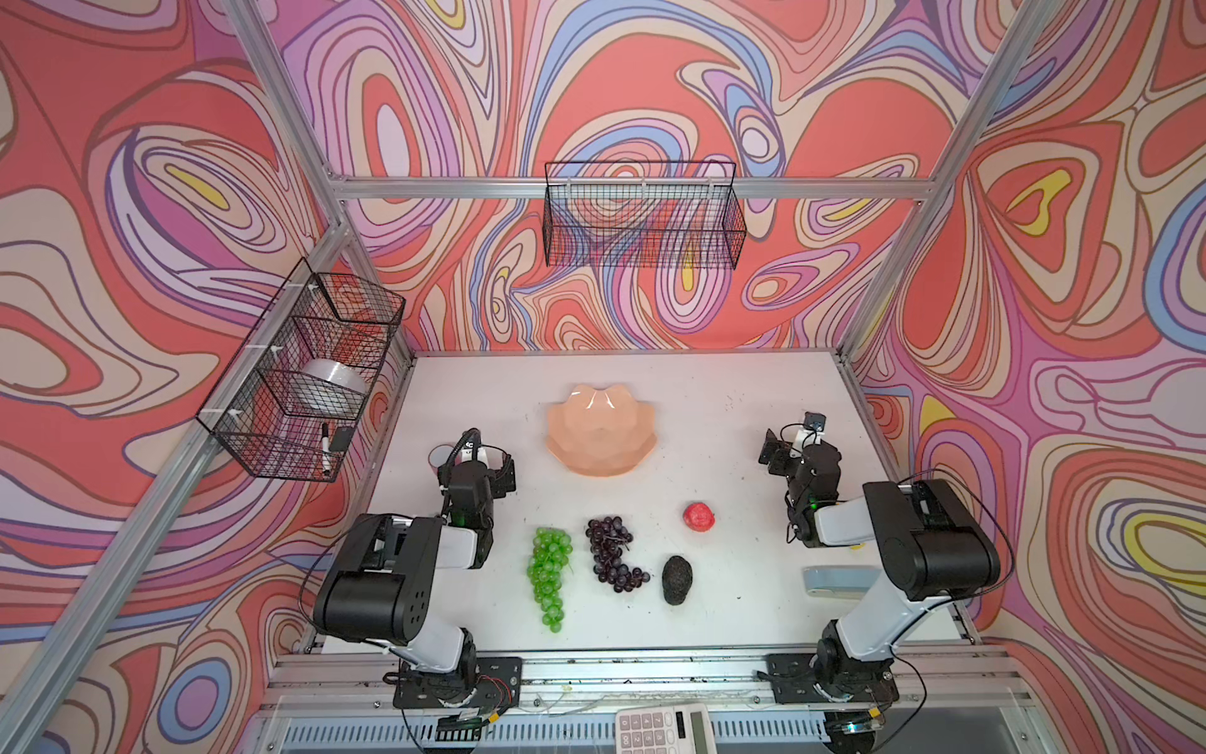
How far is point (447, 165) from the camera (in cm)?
90.8
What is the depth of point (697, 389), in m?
1.147
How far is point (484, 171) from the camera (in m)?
0.917
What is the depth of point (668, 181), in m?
0.919
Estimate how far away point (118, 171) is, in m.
0.527
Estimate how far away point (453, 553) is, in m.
0.623
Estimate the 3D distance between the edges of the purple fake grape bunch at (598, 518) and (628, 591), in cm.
13.8
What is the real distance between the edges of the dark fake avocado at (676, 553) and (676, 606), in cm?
8.8
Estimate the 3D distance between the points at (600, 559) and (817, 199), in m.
0.868
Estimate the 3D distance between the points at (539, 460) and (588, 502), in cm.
15.2
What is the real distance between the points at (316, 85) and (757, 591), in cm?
118.9
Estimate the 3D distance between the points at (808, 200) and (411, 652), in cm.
107.0
